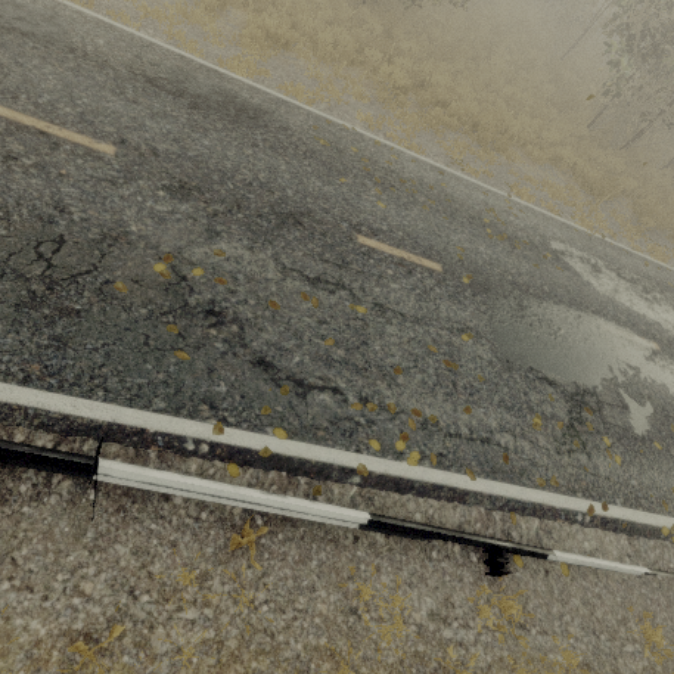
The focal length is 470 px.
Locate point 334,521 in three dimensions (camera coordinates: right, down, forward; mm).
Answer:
(-37, 1850, 4536)

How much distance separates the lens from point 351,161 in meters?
8.81

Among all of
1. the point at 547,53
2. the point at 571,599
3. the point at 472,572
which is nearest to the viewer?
the point at 472,572

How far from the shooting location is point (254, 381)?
5.03 meters

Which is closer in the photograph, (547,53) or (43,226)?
(43,226)

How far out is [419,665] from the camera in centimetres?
412

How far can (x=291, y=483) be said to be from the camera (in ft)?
15.3

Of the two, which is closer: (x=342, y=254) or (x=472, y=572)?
(x=472, y=572)

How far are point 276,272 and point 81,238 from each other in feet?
7.36

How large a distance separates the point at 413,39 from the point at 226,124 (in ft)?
33.1

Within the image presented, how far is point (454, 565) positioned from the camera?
4919 millimetres

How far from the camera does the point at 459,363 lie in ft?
21.7

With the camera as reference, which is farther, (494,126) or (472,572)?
(494,126)

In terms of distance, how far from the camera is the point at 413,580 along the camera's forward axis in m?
4.61

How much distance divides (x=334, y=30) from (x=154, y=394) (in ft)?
37.7

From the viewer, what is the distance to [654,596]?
5.87 m

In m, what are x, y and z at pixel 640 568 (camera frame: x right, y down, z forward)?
(3.84, 2.96, 5.90)

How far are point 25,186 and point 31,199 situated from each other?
21 cm

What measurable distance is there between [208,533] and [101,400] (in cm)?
157

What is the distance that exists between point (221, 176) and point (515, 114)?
38.9 feet

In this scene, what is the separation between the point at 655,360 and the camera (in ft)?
29.8

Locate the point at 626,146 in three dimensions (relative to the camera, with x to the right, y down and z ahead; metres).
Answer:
(9.42, -6.11, 16.67)

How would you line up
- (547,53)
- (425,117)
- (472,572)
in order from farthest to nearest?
(547,53) > (425,117) > (472,572)
